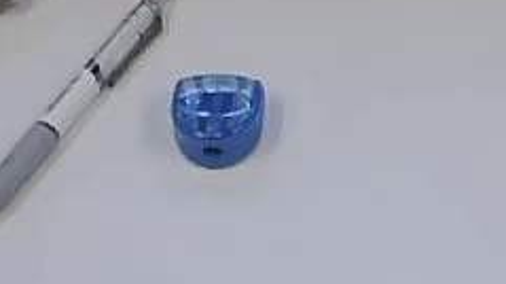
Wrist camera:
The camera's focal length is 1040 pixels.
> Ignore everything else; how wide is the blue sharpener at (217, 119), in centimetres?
About 3.6 cm.
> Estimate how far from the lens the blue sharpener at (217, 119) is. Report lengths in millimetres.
Estimated at 415 mm.
